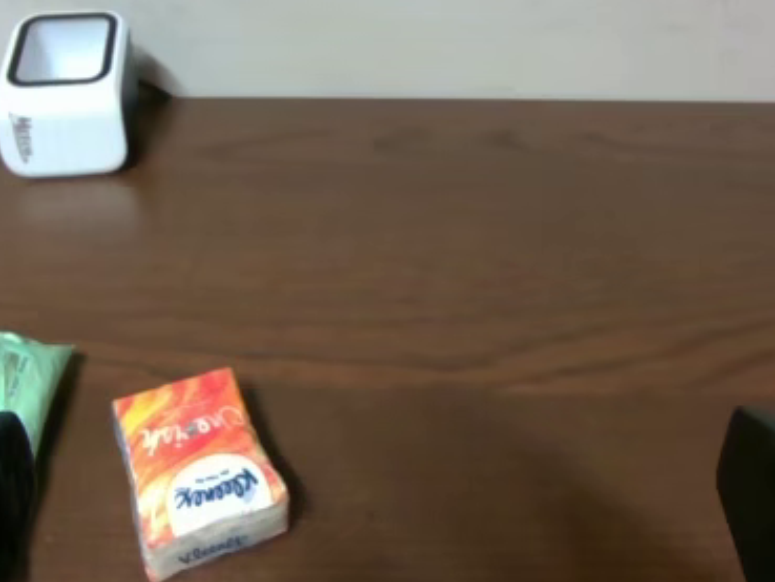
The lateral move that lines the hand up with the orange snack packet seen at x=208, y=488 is 5.7 cm to the left.
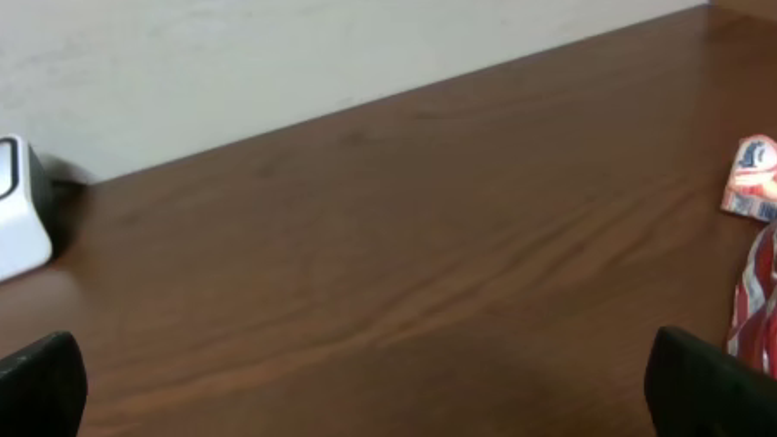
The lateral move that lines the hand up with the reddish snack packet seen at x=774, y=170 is 23.9 cm to the right.
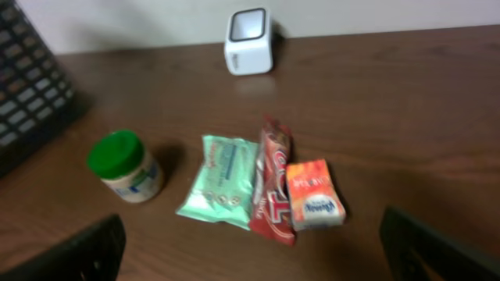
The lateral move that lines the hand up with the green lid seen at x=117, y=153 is 15.7 cm to the left.
